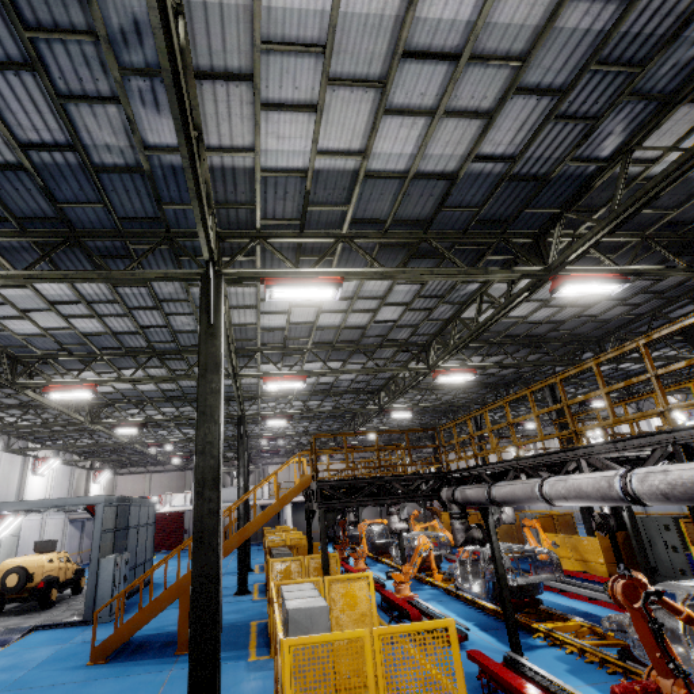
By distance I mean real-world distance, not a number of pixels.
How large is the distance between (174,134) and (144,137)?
48 cm

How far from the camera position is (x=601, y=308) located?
16.1 meters

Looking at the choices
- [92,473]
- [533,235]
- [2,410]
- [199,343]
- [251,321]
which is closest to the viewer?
[199,343]

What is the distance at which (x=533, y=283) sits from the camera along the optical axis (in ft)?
35.6

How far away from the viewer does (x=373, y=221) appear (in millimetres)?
9313

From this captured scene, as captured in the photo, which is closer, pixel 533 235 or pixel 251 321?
pixel 533 235

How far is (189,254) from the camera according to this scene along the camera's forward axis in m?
8.78

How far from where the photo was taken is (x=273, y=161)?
737 cm

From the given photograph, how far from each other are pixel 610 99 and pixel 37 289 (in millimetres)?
12890

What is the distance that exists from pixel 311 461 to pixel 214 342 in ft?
25.8

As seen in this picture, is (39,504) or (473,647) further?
(39,504)

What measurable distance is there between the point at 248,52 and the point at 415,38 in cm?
223

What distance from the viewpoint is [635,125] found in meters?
7.68

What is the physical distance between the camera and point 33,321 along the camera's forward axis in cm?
1206

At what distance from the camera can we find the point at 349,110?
6.55 metres

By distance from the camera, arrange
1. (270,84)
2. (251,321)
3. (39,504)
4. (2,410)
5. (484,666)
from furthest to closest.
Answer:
(2,410) → (39,504) → (251,321) → (484,666) → (270,84)

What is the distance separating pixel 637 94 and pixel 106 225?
977cm

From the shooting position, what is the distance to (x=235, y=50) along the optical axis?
5394 mm

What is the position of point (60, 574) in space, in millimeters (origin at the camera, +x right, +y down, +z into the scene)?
(-13533, 10595, 20055)

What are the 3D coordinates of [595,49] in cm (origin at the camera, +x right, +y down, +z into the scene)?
(346, -419, 612)

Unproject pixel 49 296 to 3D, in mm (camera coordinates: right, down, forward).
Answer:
(-7959, -1374, 10885)

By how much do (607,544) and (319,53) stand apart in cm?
2044

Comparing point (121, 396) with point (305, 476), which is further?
point (121, 396)
